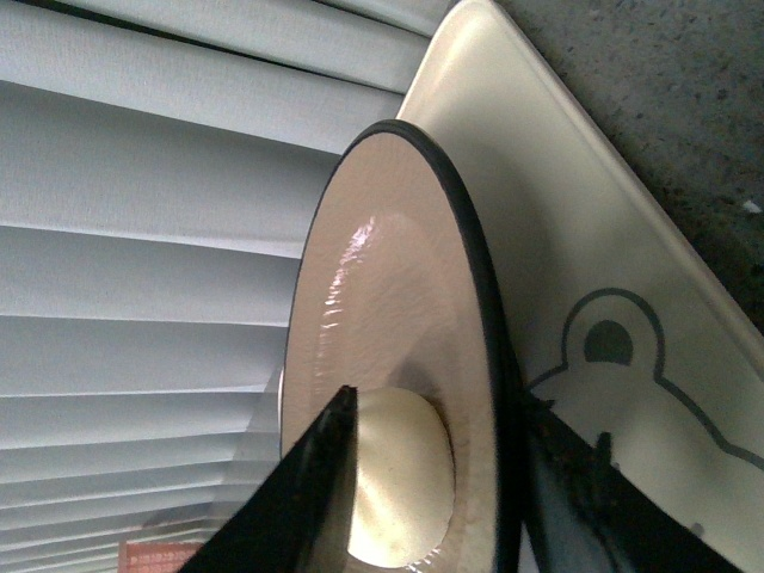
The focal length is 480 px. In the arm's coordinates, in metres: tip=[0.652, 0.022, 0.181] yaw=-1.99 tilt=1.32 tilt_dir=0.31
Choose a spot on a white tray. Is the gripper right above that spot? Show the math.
White tray: pixel (587, 253)
Spot straight below the gripper: (419, 398)
Offset right in the picture ≈ -0.007 m, after correcting for the viewing angle (in raw pixels, the point is right of the landing spot)
Offset up in the picture ≈ 0.045 m
Picture right, in the arm's axes = (cos(yaw), sin(yaw)) = (cos(-1.99), sin(-1.99)) = (-0.407, -0.913)
Picture up, in the arm's axes = (-sin(yaw), cos(yaw)) = (0.913, -0.407)
Move = offset right × picture right + offset up × picture up = -0.007 × (-0.407, -0.913) + 0.045 × (0.913, -0.407) = (0.044, -0.012) m
Target = tip + move = (0.652, 0.022) + (0.044, -0.012) = (0.696, 0.010) m
Length of the move = √(0.044² + (-0.012)²) = 0.046 m
Lined up (within 0.02 m)? 0.046 ≥ 0.02, so no
